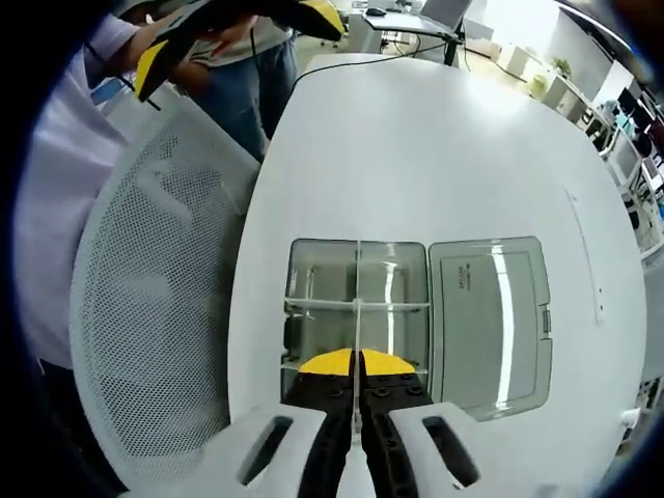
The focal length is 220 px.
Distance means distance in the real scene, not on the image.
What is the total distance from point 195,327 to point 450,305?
267 mm

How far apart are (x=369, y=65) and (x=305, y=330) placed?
0.590 meters

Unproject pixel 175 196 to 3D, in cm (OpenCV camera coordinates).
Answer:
(-19.0, -6.2, 18.1)

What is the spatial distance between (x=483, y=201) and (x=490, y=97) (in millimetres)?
413

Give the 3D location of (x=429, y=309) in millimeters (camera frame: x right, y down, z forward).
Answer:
(64, 45, 161)

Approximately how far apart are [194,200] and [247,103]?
1.413 ft

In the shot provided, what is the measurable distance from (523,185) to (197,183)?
0.476 metres

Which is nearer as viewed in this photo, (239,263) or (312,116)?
(239,263)

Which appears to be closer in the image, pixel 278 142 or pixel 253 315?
pixel 253 315

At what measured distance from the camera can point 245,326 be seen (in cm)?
20.2

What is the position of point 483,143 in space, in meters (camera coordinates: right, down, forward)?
(0.240, -0.192, 0.296)

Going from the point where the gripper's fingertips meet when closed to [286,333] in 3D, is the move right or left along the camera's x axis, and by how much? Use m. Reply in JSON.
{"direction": "left", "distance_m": 0.060}

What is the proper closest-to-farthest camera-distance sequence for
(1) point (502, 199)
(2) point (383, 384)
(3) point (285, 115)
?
1. (2) point (383, 384)
2. (1) point (502, 199)
3. (3) point (285, 115)

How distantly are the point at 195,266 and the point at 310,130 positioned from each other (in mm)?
255

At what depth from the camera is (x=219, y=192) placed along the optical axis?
0.232 meters

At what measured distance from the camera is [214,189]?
0.739ft

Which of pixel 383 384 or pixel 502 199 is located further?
pixel 502 199

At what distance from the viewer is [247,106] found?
0.451 meters

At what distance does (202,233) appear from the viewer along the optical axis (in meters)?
0.216

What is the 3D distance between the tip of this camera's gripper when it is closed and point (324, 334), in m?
0.081

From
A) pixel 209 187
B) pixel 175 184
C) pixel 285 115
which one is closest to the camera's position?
pixel 175 184

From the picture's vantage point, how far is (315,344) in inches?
7.63

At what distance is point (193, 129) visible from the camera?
179 mm

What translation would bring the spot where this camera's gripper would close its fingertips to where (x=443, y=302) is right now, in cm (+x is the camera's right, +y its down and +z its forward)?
(7.1, -1.2, 4.5)

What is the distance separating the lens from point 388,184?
10.19 inches

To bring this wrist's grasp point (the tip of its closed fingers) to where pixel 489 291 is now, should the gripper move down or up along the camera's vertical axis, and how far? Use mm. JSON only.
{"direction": "up", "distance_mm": 21}

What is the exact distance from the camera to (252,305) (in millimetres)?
210
